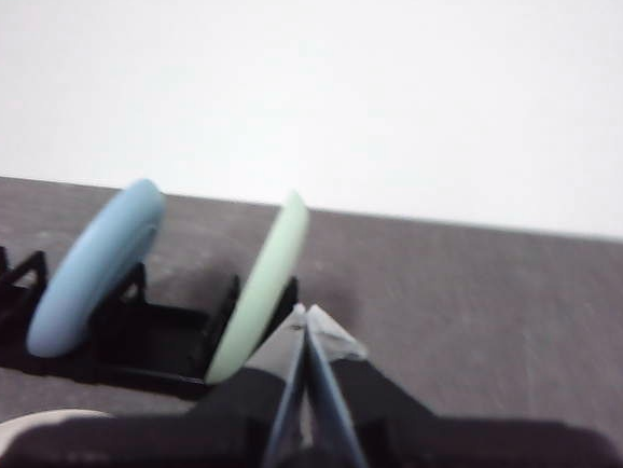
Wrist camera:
Input: Along the viewing direction, how far away is the surface at (582, 415)? Measure in centimetres.
Output: I'd estimate 47 cm.
Input: Say which is nearer to the lens: the rack at (148, 347) or the blue plate at (93, 267).
Output: The blue plate, by the look of it.
Input: What's the spatial distance between the surface at (582, 415) and the surface at (240, 349)? Measure in centimetres.
Output: My estimate is 33 cm.
